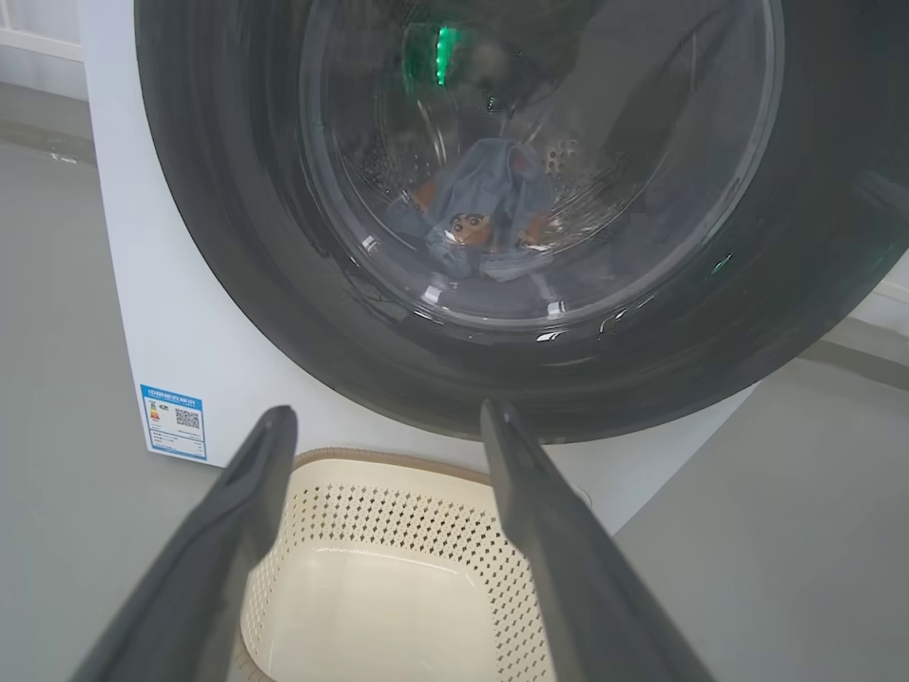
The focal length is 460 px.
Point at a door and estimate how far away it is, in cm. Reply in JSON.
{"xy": [222, 237], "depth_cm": 31.1}
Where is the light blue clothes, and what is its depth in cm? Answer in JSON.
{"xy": [493, 204], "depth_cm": 39.2}
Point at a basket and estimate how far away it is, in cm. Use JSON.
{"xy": [384, 513], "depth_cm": 48.8}
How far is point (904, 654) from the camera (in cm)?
51.2
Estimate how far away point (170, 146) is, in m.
0.279
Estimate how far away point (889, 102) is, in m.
0.225
